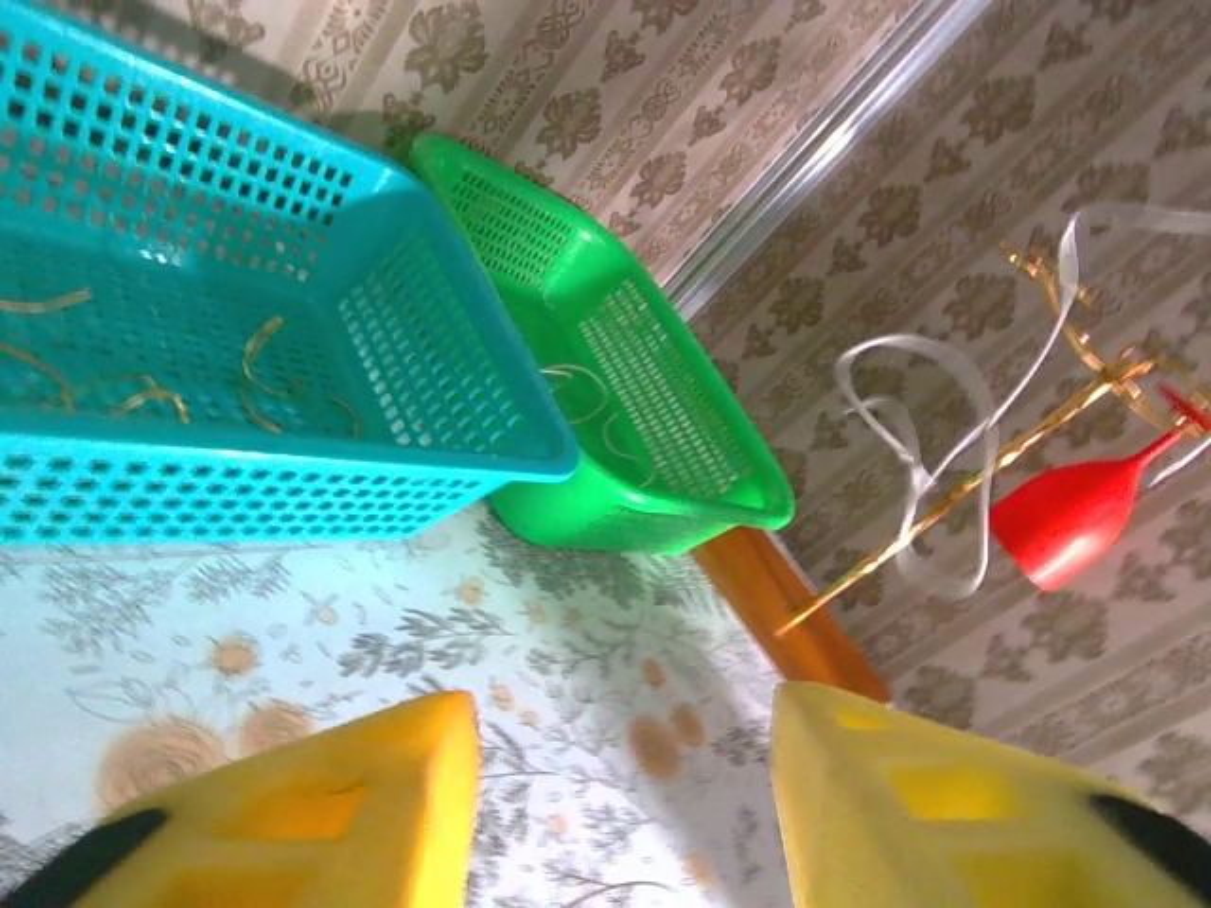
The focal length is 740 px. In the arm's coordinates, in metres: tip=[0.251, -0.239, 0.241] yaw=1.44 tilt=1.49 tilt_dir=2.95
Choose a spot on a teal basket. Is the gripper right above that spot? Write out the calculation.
Teal basket: pixel (209, 218)
Going straight down, the gripper lands: below the image
Gap right in the image ≈ -0.168 m
Gap up in the image ≈ 0.366 m
Image right, in the arm's axes = (cos(yaw), sin(yaw)) = (cos(1.44), sin(1.44)) = (0.130, 0.991)
Image up, in the arm's axes = (-sin(yaw), cos(yaw)) = (-0.991, 0.130)
Move = gap right × image right + gap up × image up = -0.168 × (0.130, 0.991) + 0.366 × (-0.991, 0.130) = (-0.385, -0.119) m
New position = tip + move = (0.251, -0.239) + (-0.385, -0.119) = (-0.134, -0.358) m
Distance to move = √((-0.385)² + (-0.119)²) = 0.403 m
Lined up (within 0.02 m)? 0.403 ≥ 0.02, so no
